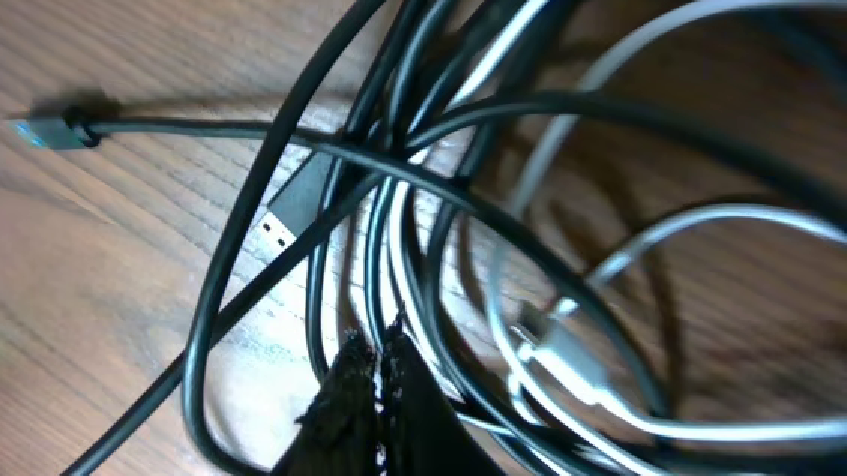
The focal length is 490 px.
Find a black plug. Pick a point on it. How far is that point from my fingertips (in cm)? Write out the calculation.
Where the fingertips would meet: pixel (361, 382), depth ≈ 9.5 cm
Black plug: pixel (51, 128), depth ≈ 15.0 cm
Ahead = object depth - fingertip depth = 15.0 - 9.5 = 5.5 cm
Right of the fingertips ≈ -9.6 cm
Down from the fingertips ≈ -5.8 cm
Distance = √(ahead² + right² + down²) = √(5.5² + (-9.6)² + (-5.8)²) = 12.5 cm
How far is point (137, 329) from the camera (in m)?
0.178
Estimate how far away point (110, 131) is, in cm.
15.0
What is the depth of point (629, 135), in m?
0.109
